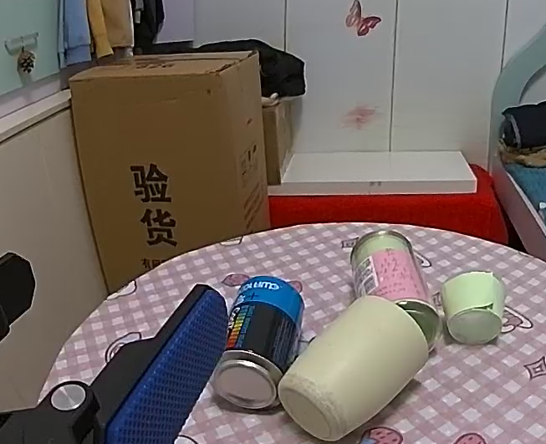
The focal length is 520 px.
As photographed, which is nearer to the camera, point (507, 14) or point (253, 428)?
point (253, 428)

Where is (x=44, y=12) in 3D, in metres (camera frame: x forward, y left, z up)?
(1.247, 0.672, 0.528)

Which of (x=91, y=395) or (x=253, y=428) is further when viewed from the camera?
(x=253, y=428)

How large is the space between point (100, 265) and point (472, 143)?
1406 millimetres

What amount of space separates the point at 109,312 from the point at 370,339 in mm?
320

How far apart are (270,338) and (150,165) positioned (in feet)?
3.150

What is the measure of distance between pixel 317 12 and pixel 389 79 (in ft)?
1.207

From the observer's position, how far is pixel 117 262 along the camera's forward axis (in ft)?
4.807

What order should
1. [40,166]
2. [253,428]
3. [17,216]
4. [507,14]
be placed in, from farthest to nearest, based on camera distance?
[507,14], [40,166], [17,216], [253,428]

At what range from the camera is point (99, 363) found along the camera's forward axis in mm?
486

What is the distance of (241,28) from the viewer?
5.959ft

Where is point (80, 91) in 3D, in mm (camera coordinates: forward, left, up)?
(1243, 515, 308)

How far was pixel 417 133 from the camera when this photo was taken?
1.876 m

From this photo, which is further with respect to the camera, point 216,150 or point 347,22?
point 347,22

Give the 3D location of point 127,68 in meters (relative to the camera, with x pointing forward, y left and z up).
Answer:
(1.300, 0.407, 0.386)

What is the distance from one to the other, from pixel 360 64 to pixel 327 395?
5.364ft

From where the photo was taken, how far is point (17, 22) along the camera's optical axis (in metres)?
1.145

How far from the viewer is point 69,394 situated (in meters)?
0.084

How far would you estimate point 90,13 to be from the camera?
4.342 feet

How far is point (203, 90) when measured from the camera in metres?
1.171

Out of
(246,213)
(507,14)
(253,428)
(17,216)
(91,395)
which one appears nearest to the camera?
(91,395)

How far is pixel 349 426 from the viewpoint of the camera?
353mm

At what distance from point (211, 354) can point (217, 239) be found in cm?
124.7
